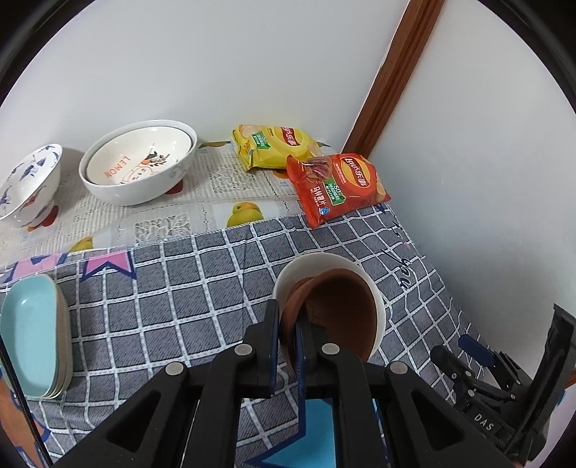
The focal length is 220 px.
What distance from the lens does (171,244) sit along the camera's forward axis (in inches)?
9.88

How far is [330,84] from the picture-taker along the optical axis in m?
0.396

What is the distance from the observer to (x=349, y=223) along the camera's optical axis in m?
0.362

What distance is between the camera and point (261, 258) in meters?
0.276

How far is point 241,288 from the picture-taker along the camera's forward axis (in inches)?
9.64

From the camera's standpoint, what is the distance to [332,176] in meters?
0.329

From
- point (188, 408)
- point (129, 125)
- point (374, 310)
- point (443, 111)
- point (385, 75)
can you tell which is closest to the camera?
point (188, 408)

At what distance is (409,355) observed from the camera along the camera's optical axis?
24.4cm

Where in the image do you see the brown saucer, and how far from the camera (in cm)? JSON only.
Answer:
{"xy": [331, 313], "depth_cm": 13.8}

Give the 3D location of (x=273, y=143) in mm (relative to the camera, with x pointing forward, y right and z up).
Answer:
(358, -19, 188)

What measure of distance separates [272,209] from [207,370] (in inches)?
10.86

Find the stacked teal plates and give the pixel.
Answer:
[31,331]

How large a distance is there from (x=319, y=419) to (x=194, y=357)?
145 millimetres

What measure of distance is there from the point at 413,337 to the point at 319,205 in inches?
9.39

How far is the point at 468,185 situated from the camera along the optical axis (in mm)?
334

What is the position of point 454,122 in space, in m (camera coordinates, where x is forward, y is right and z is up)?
(0.310, 0.368, 0.277)

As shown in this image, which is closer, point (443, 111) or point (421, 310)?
point (421, 310)

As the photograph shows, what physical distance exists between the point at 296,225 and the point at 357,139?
0.396 metres

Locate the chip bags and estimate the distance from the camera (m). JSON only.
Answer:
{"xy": [335, 184], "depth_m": 0.328}

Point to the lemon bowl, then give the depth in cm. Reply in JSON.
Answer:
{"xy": [139, 162], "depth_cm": 30.4}

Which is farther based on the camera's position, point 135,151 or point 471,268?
point 471,268
